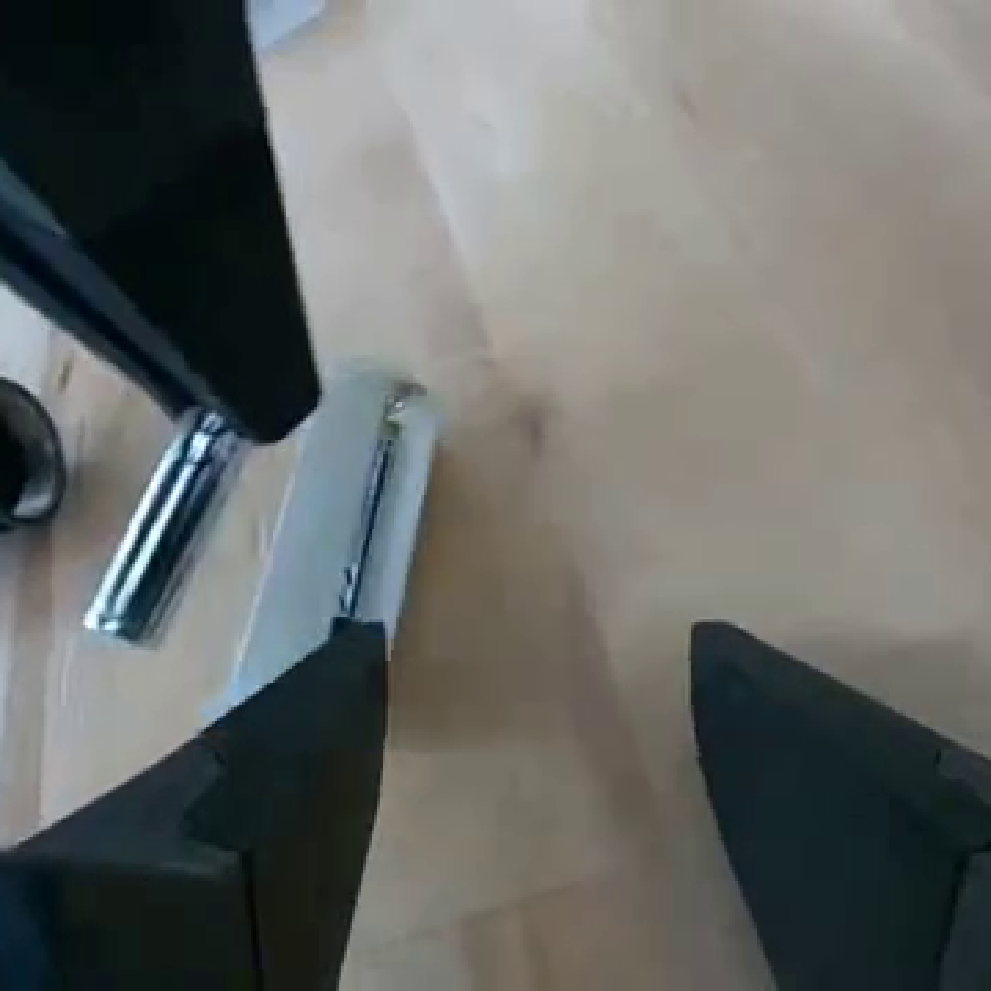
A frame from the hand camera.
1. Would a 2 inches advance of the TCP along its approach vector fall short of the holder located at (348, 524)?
no
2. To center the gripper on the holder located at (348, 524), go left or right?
left
